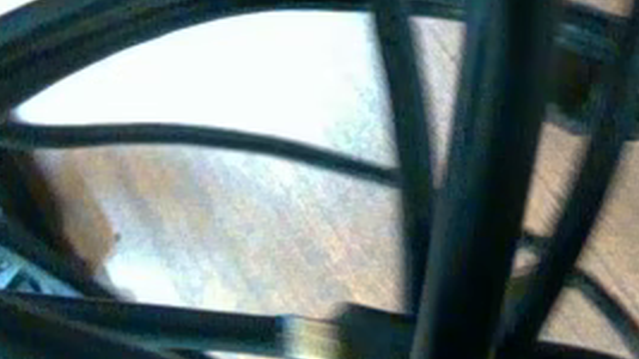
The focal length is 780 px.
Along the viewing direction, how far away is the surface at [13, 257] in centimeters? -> ~47.6 cm.
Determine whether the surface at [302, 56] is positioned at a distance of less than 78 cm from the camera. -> Yes.
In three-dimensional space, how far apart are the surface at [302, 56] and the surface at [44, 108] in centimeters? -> ~19.4 cm.
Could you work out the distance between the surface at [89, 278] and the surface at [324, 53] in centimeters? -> ~20.2 cm.
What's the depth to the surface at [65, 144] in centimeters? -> ~48.2 cm.
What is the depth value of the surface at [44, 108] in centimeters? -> ~49.3 cm.
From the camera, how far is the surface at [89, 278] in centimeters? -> ~46.7 cm.
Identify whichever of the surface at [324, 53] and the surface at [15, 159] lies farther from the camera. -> The surface at [15, 159].
